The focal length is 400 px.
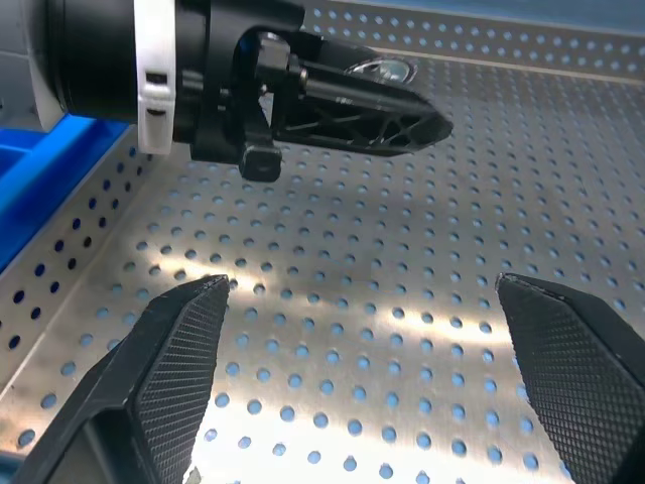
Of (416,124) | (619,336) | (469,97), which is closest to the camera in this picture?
(619,336)

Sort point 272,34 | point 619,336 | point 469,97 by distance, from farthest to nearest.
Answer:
point 469,97 > point 272,34 > point 619,336

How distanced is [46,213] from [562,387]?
237 millimetres

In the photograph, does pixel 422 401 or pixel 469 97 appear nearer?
pixel 422 401

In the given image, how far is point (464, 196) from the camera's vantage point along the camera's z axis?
293 mm

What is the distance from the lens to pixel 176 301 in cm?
7.9

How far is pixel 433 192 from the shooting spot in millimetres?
293

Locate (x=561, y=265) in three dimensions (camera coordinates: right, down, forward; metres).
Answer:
(0.159, 0.016, 0.258)

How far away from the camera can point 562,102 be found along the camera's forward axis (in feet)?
1.275

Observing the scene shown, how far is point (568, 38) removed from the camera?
0.416m

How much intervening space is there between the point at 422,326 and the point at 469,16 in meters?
0.357

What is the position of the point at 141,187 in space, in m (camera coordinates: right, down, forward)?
(-0.123, -0.038, 0.279)

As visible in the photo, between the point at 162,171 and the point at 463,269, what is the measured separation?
0.718 ft

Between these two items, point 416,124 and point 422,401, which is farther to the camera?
point 422,401

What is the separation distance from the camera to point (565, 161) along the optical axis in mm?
328

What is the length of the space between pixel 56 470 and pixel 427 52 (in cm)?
47.9

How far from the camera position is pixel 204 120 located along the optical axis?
131mm

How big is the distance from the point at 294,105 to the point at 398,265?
144 millimetres

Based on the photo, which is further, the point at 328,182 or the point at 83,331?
the point at 328,182

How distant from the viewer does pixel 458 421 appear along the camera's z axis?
19.1 centimetres

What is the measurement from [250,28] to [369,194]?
0.178 metres

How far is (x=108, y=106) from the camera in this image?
12.3 cm

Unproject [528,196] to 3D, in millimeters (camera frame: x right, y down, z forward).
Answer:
(158, -34, 297)
